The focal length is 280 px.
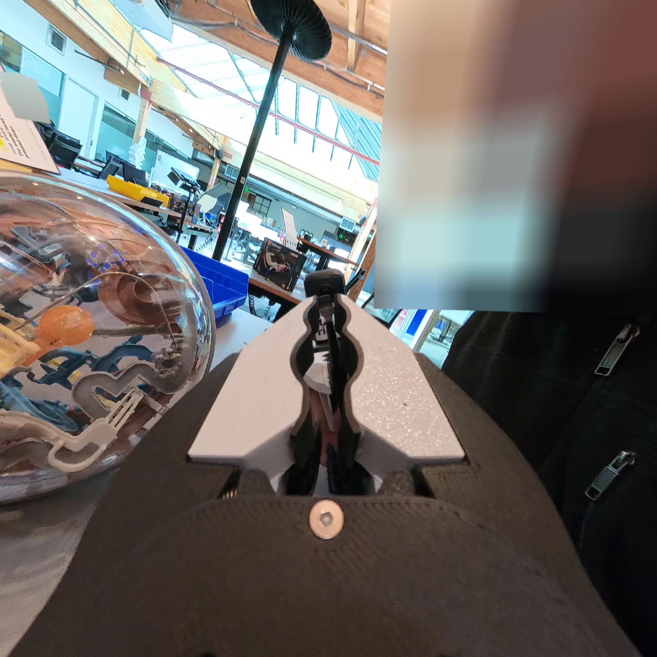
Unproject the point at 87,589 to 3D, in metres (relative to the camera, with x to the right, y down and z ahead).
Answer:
(-0.039, 0.042, 0.044)

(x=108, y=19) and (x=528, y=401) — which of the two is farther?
(x=108, y=19)

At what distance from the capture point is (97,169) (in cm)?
419.1

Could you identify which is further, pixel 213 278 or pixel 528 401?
pixel 213 278

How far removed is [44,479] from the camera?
0.164m

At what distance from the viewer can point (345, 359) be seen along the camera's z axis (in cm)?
10.6

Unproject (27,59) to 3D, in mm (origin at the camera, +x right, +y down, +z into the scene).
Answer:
(-5001, -4467, 4575)

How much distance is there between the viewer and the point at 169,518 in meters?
0.052

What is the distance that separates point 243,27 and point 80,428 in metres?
5.177

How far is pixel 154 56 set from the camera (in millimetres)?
4963

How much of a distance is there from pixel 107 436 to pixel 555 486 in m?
0.284

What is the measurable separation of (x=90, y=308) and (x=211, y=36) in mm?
5235

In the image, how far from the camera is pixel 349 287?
3309 millimetres

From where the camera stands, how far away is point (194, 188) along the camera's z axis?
2.830 metres

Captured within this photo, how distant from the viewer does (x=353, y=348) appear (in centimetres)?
9.8

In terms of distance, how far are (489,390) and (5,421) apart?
1.090 ft

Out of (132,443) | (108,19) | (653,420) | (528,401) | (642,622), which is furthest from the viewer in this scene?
(108,19)

